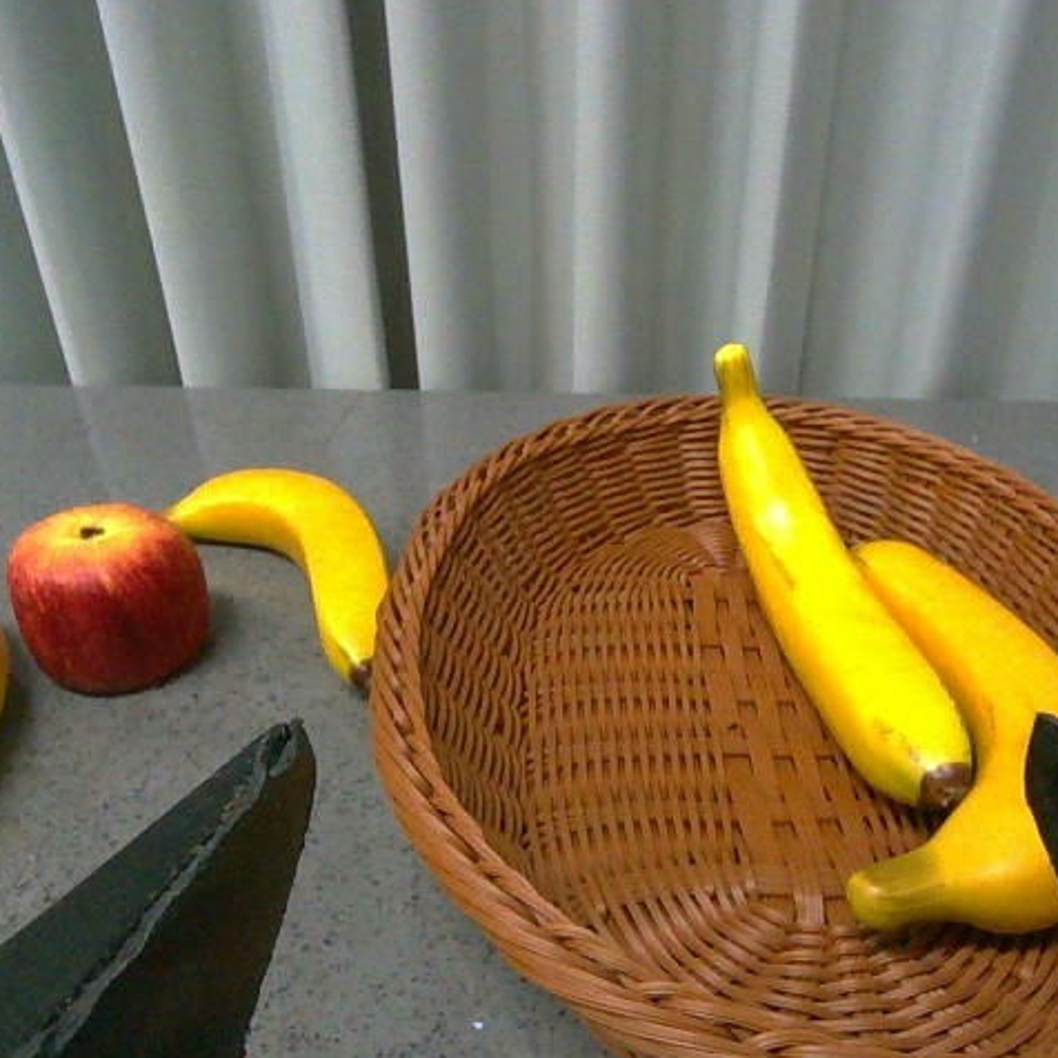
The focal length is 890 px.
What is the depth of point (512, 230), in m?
0.625
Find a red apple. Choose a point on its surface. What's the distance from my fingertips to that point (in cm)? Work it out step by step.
Where the fingertips would meet: at (642, 740), depth ≈ 10.0 cm
Red apple: at (110, 596), depth ≈ 32.4 cm
Ahead = object depth - fingertip depth = 32.4 - 10.0 = 22.4 cm
Right of the fingertips ≈ -17.8 cm
Down from the fingertips ≈ -0.2 cm
Total distance = √(ahead² + right² + down²) = √(22.4² + (-17.8)² + (-0.2)²) = 28.6 cm
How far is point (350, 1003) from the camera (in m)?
0.239
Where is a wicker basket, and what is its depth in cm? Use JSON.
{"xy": [619, 781], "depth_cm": 29.5}
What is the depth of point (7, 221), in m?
0.623
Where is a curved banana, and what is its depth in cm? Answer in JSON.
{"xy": [296, 514], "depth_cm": 40.7}
